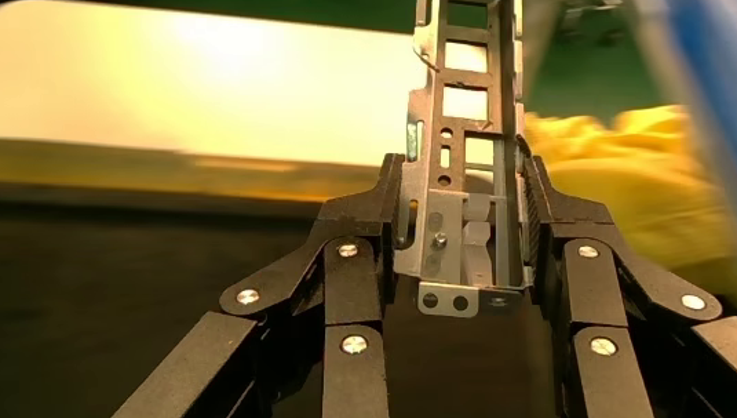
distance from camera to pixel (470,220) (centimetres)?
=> Looks like 13.3 cm.
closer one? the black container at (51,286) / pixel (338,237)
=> The nearer one is pixel (338,237).
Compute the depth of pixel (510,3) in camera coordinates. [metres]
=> Looks like 0.159 m.
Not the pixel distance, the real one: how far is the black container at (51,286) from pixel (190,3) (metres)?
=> Around 1.712 m.
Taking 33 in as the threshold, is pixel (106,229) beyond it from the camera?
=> no
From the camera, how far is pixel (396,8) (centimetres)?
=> About 208.3 cm from the camera.
